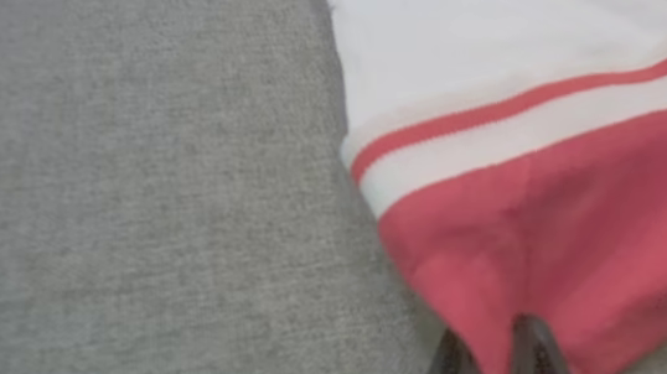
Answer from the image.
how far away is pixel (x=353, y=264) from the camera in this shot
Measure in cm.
about 11.5 cm
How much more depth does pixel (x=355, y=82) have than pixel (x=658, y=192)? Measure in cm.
about 2.6 cm
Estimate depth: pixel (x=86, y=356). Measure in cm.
about 10.4 cm
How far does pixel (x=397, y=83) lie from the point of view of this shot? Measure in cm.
about 12.6 cm
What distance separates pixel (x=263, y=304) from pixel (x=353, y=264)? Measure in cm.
about 1.8 cm
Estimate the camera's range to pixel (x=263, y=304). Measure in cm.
about 10.9 cm
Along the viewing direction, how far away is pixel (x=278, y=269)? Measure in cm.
about 11.5 cm
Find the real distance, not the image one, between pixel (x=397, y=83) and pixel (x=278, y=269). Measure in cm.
about 4.4 cm
